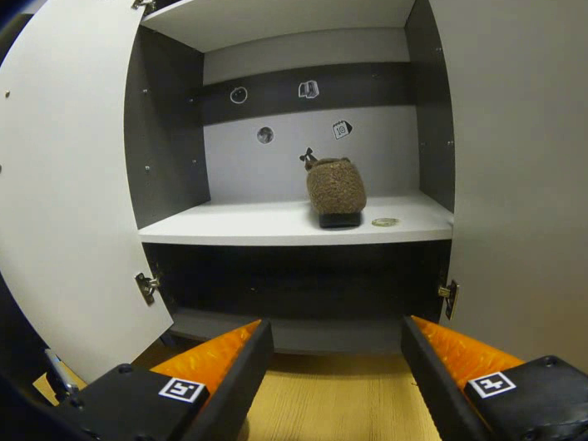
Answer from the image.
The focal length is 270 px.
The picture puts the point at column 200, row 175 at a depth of 23.2 inches.
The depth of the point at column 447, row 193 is 13.5 inches.
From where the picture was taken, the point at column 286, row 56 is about 19.5 inches away.
